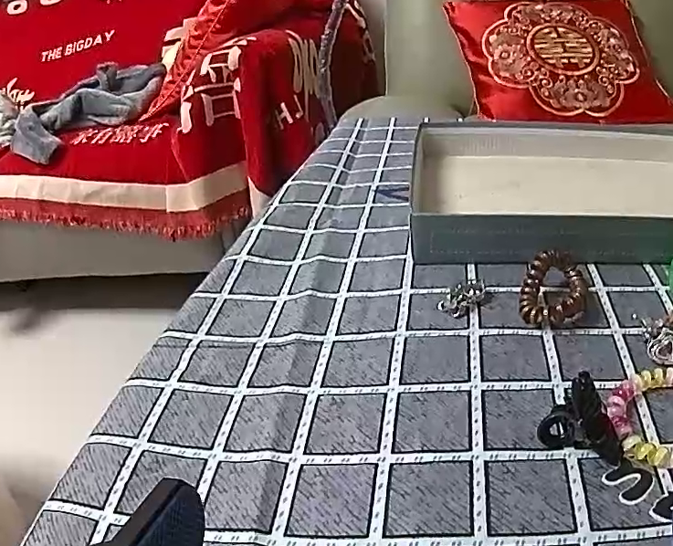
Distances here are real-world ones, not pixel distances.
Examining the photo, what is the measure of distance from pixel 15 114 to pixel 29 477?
111.0cm

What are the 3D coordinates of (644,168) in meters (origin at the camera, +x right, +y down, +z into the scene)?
(0.284, -0.104, 0.467)

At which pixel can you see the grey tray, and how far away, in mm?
(604, 238), 324 mm

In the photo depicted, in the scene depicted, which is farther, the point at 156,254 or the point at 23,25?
the point at 23,25

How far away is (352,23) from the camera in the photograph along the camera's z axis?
150.1 cm

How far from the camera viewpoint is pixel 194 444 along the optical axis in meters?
0.249

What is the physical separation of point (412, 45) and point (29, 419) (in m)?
1.191

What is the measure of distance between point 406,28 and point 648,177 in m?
0.896

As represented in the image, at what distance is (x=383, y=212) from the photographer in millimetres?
437

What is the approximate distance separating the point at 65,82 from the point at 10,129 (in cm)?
32.1

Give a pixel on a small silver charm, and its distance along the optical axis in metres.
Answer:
[463, 300], 0.312 metres

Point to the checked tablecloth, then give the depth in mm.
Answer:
[394,519], 198 mm

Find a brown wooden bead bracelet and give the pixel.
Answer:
[554,291]

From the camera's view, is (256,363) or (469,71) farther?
(469,71)

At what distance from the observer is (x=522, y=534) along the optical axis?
18.2 cm

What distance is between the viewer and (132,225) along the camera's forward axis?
1.140m

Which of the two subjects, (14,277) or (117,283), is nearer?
(14,277)

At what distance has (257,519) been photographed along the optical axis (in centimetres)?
20.8

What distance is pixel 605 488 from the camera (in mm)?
191

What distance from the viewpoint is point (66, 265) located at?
1289mm

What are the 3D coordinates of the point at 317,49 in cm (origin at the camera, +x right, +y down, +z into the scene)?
(-6.0, -52.7, 126.4)
